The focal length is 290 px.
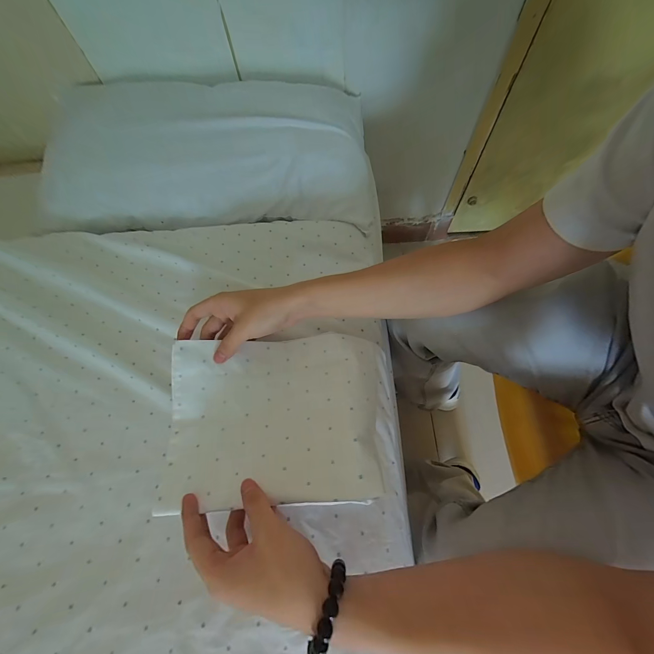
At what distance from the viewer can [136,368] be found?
0.407 metres

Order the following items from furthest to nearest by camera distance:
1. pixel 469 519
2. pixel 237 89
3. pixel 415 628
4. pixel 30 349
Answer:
pixel 237 89 > pixel 30 349 > pixel 469 519 > pixel 415 628

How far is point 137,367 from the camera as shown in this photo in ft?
1.337

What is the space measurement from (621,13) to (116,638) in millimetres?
1285

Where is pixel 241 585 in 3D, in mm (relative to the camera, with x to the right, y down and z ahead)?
(-67, 203, 224)

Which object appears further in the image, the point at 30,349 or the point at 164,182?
the point at 164,182

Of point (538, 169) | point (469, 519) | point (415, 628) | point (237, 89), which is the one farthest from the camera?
point (538, 169)

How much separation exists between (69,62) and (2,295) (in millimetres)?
540

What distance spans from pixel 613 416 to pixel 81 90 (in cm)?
117.3

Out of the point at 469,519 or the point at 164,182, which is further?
the point at 164,182

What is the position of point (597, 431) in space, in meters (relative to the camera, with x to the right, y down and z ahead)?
(0.377, 0.145, 0.397)

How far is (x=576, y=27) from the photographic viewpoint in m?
0.603

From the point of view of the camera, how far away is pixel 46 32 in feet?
1.819

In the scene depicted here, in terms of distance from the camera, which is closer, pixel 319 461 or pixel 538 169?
pixel 319 461

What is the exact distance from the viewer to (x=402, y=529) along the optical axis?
0.333 meters

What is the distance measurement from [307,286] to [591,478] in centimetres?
44.0

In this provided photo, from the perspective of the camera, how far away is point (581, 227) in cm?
26.1

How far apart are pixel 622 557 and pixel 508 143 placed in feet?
3.196

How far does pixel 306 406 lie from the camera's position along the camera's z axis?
0.346m

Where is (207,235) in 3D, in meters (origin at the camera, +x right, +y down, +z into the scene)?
(-0.208, -0.158, 0.495)

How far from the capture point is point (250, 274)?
1.537 feet

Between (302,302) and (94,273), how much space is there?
381 mm

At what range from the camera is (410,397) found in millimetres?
747
